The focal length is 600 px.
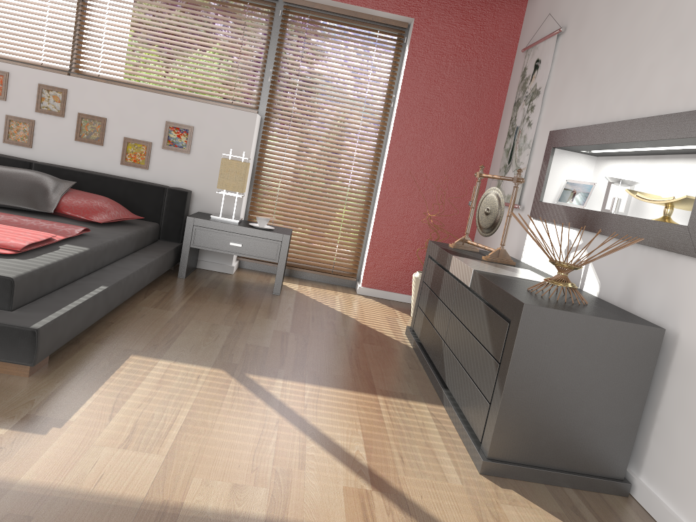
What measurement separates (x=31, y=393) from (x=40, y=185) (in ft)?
6.77

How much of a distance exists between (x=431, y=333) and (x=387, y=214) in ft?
5.42

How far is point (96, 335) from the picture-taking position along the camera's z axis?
2.68m

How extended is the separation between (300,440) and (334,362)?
90 centimetres

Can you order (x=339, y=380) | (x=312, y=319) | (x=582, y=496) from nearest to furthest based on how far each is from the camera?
(x=582, y=496) < (x=339, y=380) < (x=312, y=319)

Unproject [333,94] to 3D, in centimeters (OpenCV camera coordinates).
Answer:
(-11, -129, 466)

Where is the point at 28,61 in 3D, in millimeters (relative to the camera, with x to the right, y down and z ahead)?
(-2385, -1488, 4495)

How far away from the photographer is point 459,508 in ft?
5.95

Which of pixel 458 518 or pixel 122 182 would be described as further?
pixel 122 182

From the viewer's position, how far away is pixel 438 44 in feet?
14.6

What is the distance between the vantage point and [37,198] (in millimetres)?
3616

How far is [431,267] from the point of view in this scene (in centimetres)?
345

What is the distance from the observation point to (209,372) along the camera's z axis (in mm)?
2498

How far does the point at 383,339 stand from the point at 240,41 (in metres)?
2.57

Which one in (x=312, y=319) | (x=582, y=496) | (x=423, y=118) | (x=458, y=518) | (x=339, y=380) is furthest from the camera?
(x=423, y=118)

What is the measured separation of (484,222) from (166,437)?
6.85 feet

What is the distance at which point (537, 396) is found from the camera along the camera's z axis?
2.05 metres

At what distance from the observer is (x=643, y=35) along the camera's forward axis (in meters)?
2.67

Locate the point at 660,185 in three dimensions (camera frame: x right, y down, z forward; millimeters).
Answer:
(1435, -348, 2770)

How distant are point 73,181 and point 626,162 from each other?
3.52 meters

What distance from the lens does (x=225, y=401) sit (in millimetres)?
2247

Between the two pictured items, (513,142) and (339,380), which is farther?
(513,142)

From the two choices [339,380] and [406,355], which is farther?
[406,355]
